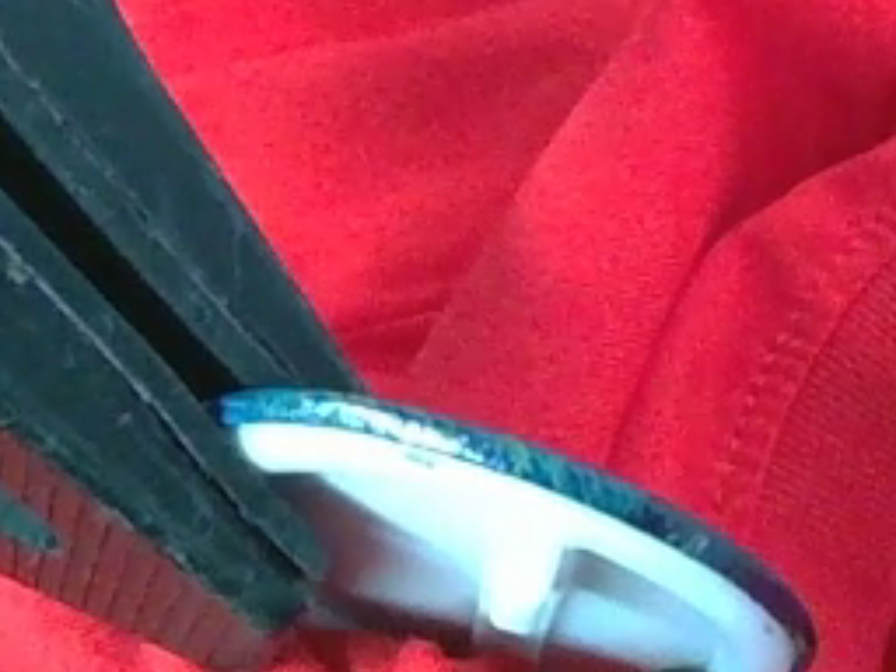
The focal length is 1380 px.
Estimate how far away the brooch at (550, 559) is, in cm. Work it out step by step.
Real size ~ 3.7 cm
Edge pixels: (274, 484), (811, 630)
Apparent size = sqrt((811 - 274)**2 + (630 - 484)**2) = 556 px
Distance from the camera = focal length * real size / apparent size = 1380 * 3.7 / 556 = 9.2 cm
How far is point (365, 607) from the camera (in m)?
0.097
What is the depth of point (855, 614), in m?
0.132
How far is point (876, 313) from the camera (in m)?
0.136
